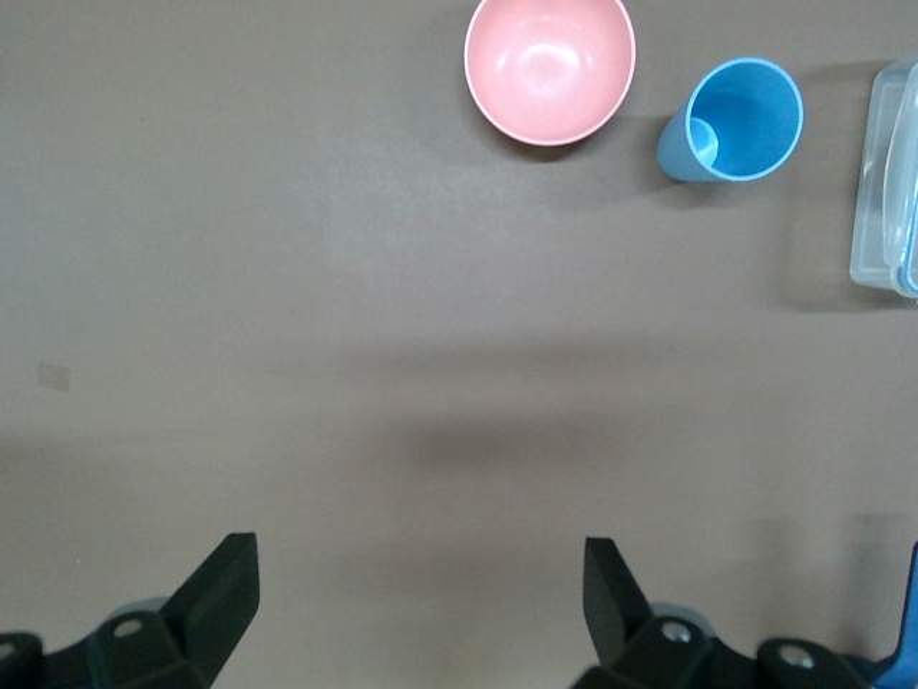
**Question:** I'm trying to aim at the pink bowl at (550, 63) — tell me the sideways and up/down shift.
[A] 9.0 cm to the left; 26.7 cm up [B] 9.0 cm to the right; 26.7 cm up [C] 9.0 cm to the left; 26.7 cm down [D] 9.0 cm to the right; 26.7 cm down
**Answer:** [B] 9.0 cm to the right; 26.7 cm up

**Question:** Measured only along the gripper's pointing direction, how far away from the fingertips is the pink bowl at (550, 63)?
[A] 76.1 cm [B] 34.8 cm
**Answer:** [B] 34.8 cm

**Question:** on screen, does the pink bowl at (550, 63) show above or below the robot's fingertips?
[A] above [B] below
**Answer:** [A] above

